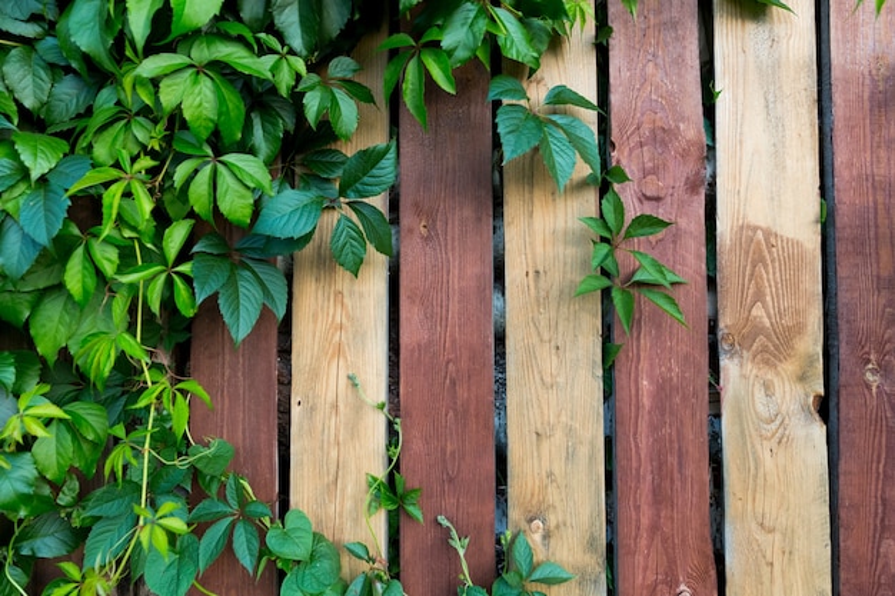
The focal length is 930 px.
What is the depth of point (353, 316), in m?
0.985
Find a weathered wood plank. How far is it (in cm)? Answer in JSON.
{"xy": [336, 355], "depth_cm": 98.4}
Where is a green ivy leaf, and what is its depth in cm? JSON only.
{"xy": [53, 323], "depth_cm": 92.6}
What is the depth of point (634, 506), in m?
0.968
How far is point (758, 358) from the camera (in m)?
0.967
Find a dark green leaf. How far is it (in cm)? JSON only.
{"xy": [240, 303], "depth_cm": 92.9}
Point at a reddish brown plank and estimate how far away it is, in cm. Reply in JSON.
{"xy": [446, 333], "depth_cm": 97.9}
